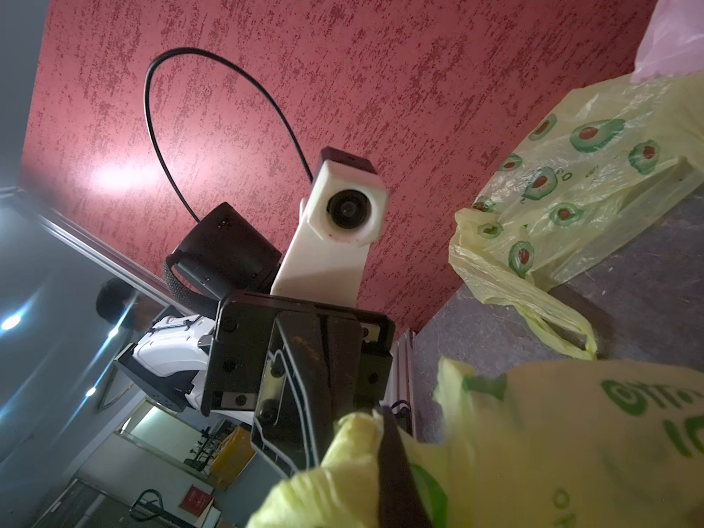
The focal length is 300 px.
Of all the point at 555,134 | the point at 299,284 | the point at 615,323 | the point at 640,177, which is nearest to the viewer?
the point at 299,284

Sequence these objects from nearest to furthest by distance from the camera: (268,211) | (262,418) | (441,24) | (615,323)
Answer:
(262,418) → (615,323) → (441,24) → (268,211)

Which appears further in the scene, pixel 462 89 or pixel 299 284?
pixel 462 89

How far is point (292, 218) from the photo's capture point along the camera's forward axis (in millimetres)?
656

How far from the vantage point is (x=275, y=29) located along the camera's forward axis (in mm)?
529

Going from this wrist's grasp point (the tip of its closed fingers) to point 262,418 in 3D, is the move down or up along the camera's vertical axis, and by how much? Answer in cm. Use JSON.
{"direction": "down", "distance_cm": 1.9}

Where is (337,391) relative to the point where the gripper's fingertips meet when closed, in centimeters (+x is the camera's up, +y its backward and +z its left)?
(0.0, -2.7, 1.1)

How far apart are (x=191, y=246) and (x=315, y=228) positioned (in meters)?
0.114

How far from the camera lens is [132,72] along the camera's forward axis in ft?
1.942

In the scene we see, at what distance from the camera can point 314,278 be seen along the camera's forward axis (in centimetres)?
17.0

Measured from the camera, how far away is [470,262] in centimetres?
46.9

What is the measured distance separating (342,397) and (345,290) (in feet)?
0.213

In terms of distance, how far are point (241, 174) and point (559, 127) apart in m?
0.590

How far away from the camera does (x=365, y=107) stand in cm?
55.4

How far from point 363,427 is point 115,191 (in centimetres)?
83.8

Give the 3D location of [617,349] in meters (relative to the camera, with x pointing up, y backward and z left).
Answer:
(-0.076, -0.272, -0.254)

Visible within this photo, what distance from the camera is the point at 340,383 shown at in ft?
0.415

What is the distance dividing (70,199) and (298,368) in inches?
34.79

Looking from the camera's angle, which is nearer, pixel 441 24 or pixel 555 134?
pixel 555 134

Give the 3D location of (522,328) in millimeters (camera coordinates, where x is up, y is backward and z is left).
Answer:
(-82, -393, -233)

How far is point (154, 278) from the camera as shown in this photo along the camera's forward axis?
758 millimetres

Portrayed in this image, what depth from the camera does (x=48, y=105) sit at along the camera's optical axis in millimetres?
640

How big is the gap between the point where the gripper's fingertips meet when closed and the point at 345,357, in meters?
0.044

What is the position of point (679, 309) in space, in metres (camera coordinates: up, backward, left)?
(-0.037, -0.243, -0.285)

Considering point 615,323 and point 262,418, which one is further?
point 615,323

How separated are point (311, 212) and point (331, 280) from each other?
0.045 metres

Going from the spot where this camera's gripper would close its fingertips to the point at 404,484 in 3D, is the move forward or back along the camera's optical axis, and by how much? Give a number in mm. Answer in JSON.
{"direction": "back", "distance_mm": 29}
